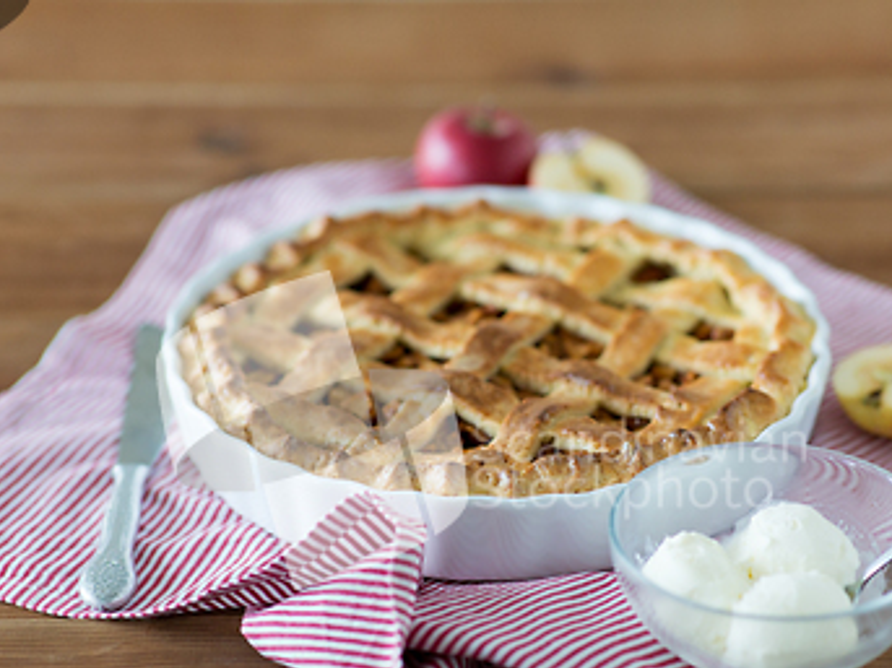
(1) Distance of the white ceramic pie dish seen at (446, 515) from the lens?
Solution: It's about 29.3 inches away.
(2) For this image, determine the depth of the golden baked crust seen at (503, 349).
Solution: Somewhere near 33.3 inches.
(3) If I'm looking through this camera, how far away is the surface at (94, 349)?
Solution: I'd say 37.0 inches.
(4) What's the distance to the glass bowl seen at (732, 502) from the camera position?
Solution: The glass bowl seen at (732, 502) sits about 30.3 inches away.
